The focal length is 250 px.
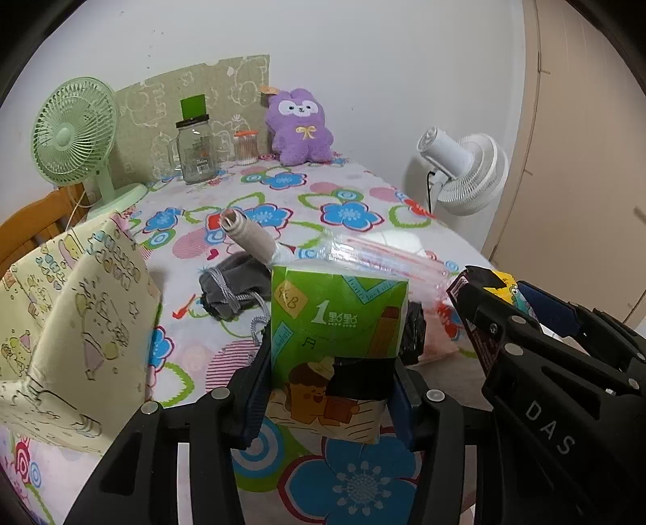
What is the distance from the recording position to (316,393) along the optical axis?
91mm

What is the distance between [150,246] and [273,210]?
181mm

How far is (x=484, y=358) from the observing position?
4.32 inches

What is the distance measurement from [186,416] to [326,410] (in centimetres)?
5.4

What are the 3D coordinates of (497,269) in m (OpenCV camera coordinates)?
(0.912, -0.070, 1.092)

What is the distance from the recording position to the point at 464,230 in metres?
1.073

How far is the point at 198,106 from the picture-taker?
0.348 metres

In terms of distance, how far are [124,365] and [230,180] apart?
414 millimetres

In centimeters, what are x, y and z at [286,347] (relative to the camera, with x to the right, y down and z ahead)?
(-1.5, 2.5, 9.2)

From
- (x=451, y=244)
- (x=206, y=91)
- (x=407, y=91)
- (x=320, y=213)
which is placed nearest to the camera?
(x=451, y=244)

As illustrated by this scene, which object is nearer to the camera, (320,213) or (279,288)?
(279,288)

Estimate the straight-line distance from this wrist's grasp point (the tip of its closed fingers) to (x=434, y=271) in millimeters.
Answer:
109

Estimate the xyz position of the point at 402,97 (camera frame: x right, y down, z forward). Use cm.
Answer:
(23.7, -56.5, 58.0)

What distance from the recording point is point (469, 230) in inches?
42.44

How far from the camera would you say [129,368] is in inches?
4.68

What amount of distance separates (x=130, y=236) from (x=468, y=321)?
245 mm

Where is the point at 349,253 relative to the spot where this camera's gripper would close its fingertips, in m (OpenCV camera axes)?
(0.018, -0.056, 0.052)

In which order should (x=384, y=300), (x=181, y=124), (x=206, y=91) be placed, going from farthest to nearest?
(x=206, y=91) > (x=181, y=124) > (x=384, y=300)

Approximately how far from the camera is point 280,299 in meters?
0.093

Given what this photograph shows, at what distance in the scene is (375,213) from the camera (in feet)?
1.068

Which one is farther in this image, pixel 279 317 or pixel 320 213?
pixel 320 213

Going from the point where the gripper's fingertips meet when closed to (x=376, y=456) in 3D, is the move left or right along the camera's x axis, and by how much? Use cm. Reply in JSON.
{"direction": "right", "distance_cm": 3.0}

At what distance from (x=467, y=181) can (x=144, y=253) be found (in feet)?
2.473

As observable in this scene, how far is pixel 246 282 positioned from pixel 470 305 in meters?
0.148

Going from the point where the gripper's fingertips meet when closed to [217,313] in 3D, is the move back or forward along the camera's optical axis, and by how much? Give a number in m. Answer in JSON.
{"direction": "forward", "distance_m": 0.049}

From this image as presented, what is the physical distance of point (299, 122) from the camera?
1.490ft

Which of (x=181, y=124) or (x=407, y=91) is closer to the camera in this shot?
(x=181, y=124)
